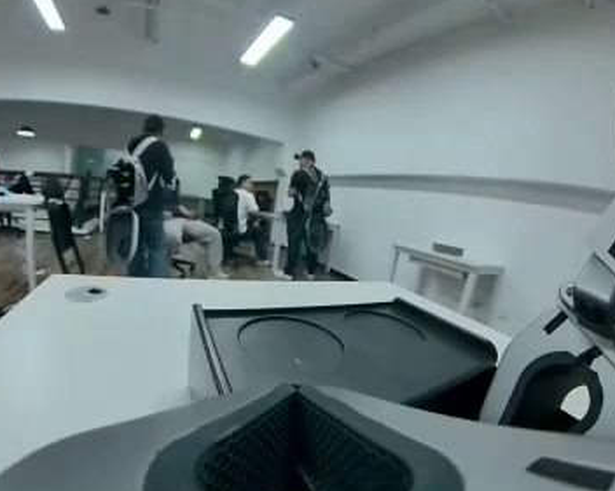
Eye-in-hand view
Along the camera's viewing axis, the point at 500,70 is 183.3 centimeters out.
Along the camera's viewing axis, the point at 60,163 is 317.2 centimeters out.
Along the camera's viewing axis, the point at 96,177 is 359.0 centimeters out.
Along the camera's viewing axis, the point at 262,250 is 364.8 centimeters out.
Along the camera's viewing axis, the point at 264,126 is 448.3 centimeters out.
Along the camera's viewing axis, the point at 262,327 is 20.8 centimeters out.
